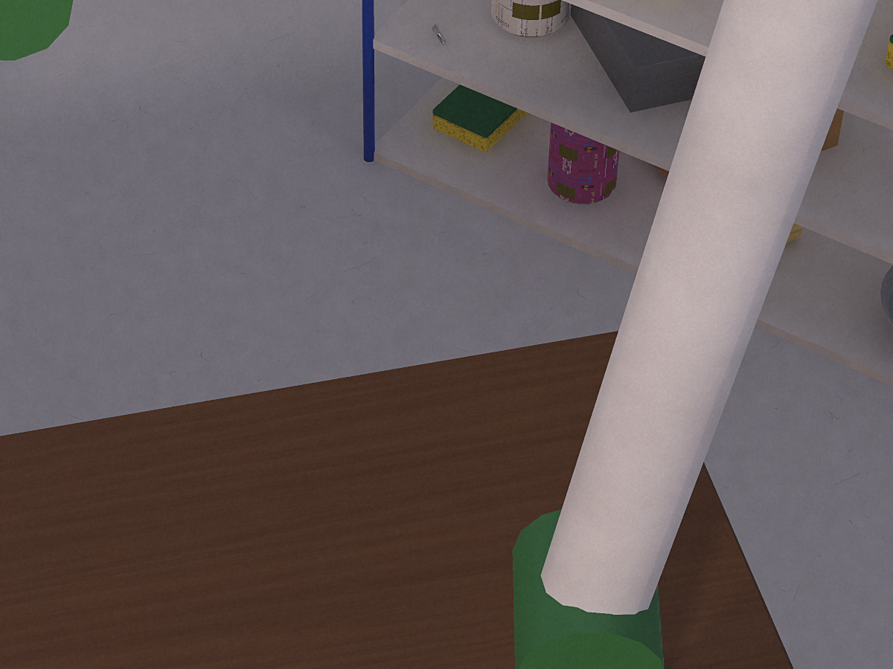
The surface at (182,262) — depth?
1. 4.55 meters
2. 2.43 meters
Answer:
2. 2.43 meters
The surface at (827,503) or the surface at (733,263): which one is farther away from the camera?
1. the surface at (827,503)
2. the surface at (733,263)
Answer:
1. the surface at (827,503)
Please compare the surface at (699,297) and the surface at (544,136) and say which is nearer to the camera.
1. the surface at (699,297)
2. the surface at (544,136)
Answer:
1. the surface at (699,297)
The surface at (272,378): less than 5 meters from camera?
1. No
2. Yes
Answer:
2. Yes
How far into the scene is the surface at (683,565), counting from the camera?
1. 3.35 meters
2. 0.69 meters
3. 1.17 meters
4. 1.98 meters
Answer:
3. 1.17 meters
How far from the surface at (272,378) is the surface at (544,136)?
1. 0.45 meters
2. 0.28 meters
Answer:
1. 0.45 meters
